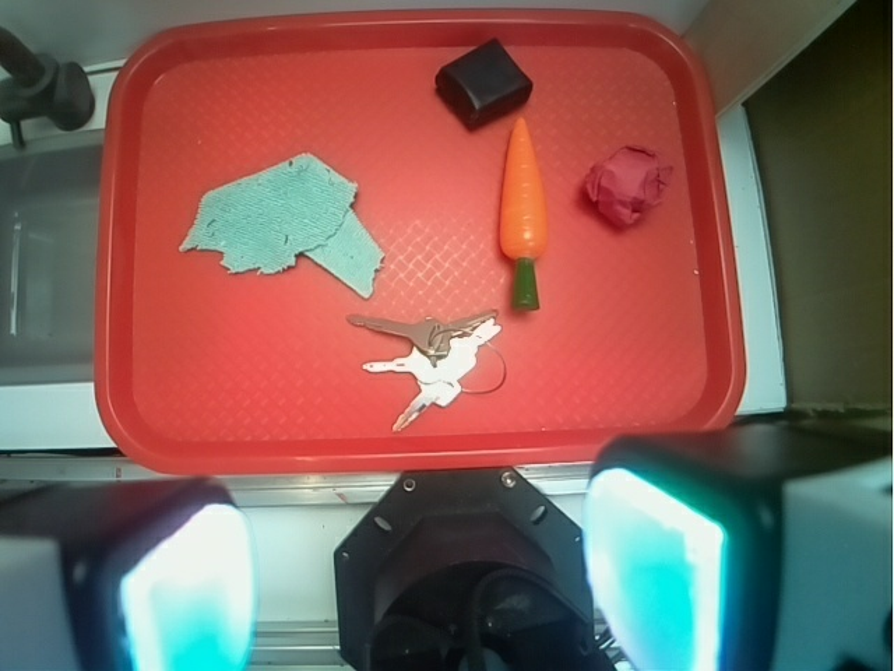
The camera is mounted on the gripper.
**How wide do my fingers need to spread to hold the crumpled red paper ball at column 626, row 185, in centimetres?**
roughly 4.6 centimetres

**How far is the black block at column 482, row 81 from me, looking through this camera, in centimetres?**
roughly 28.4 centimetres

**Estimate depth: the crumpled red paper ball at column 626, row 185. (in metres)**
roughly 0.267 metres

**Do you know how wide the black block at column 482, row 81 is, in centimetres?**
roughly 4.9 centimetres

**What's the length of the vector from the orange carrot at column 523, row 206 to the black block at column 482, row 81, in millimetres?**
roughly 86 millimetres

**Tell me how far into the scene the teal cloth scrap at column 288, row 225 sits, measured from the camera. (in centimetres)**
roughly 28.6 centimetres

